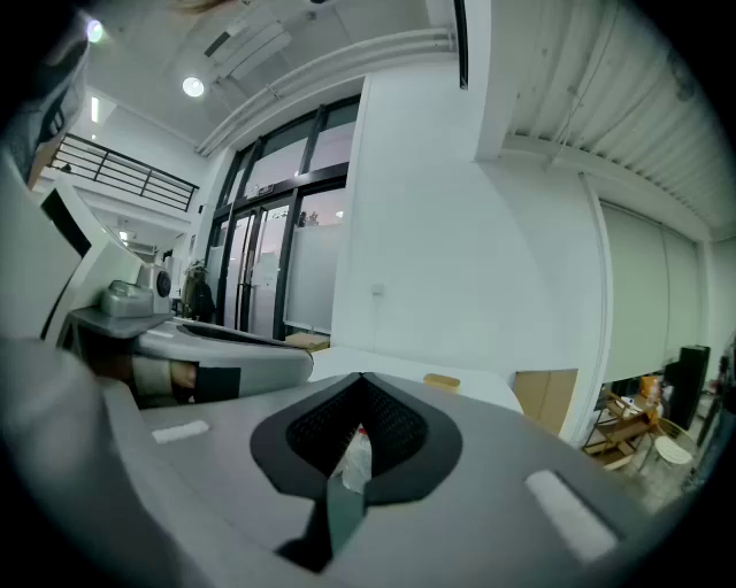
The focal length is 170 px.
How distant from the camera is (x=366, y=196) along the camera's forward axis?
1394 mm

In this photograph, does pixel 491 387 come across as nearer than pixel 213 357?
No

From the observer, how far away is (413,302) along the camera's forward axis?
4.005 ft

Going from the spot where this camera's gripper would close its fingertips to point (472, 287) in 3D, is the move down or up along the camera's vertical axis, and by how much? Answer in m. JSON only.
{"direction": "up", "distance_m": 0.078}

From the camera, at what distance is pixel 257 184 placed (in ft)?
8.107

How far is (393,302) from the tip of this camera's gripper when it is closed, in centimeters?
118.2

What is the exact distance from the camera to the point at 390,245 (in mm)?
1301

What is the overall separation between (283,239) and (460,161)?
82.74 inches

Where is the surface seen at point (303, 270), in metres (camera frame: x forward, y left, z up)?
(2.018, 0.788, 0.252)

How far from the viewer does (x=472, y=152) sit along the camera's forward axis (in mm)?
1090

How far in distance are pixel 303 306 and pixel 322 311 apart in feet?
0.965

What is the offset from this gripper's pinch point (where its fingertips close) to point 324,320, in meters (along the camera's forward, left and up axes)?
(1.766, 0.472, -0.276)

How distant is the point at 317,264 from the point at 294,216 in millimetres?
781

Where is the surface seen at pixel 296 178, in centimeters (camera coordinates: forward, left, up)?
(202.9, 98.3, 154.1)

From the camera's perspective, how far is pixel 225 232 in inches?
101.22

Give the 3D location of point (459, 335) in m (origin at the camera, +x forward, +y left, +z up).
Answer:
(1.095, -0.626, -0.307)

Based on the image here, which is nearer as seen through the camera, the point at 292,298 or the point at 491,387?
the point at 491,387

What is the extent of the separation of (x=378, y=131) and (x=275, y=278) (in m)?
2.114

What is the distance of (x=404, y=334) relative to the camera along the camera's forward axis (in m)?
1.231

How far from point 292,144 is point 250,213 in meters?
1.413

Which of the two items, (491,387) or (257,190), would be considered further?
(257,190)

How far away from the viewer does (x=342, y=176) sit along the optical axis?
69.94 inches

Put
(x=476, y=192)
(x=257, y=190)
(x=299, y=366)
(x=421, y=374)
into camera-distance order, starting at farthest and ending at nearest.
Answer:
(x=257, y=190)
(x=476, y=192)
(x=421, y=374)
(x=299, y=366)

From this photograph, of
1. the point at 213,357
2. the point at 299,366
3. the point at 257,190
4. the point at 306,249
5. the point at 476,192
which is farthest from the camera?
the point at 257,190

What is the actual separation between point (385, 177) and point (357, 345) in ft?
4.717

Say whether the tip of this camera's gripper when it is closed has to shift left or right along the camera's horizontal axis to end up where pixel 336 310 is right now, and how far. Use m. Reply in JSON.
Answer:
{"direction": "left", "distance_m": 0.256}

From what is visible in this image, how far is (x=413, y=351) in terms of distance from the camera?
119.7 centimetres
